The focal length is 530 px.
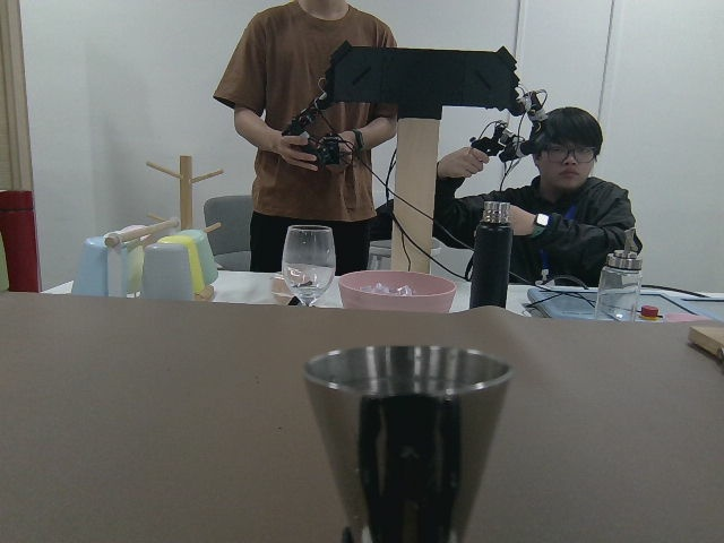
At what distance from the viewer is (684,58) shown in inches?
94.36

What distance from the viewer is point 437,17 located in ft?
7.78

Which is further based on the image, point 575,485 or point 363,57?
point 363,57

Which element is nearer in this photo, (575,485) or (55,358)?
(575,485)

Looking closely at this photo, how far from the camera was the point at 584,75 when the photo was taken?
7.933 feet

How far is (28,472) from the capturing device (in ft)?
0.99

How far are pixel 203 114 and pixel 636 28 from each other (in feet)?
6.60

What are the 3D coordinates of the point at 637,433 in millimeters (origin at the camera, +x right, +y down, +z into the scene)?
(198, 115, 379)

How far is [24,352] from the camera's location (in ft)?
1.57

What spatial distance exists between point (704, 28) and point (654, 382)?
101.96 inches

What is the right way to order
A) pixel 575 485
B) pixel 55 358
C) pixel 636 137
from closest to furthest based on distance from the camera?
pixel 575 485, pixel 55 358, pixel 636 137

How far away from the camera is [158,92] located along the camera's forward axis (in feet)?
7.89

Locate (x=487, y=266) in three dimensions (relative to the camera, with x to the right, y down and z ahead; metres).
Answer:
(0.236, -0.016, 1.001)

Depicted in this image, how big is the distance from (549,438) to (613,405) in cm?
9.1

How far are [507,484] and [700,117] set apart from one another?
9.029ft

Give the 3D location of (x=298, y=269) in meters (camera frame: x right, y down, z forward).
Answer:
(-0.089, -0.007, 0.722)

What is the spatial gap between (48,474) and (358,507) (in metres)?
0.24

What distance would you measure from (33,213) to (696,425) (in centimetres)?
91.1

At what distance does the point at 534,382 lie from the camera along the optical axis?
46.2 cm

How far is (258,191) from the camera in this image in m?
1.55

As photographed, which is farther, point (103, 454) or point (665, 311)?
point (665, 311)

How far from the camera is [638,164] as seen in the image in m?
2.50

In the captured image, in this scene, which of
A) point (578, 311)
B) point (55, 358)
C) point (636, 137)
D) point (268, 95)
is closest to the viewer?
point (55, 358)
